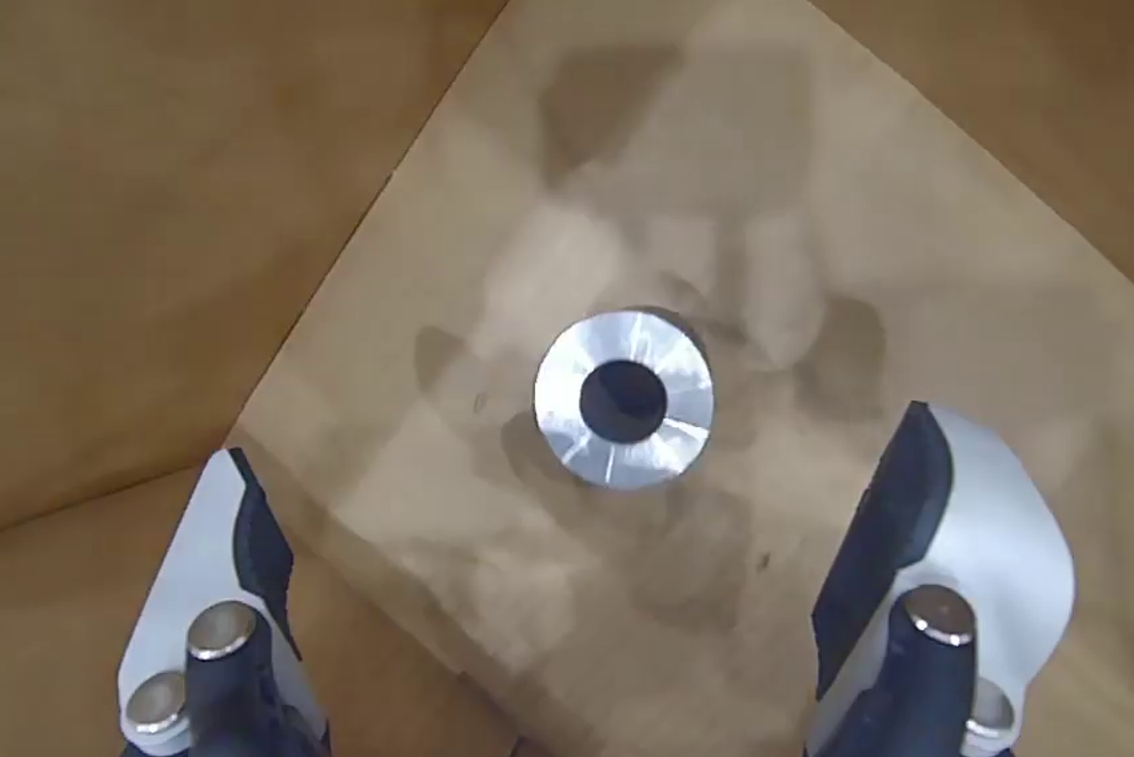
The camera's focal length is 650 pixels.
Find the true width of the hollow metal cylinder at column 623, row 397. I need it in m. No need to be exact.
About 0.04 m across.
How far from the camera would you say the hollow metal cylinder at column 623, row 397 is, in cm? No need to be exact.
About 14 cm.
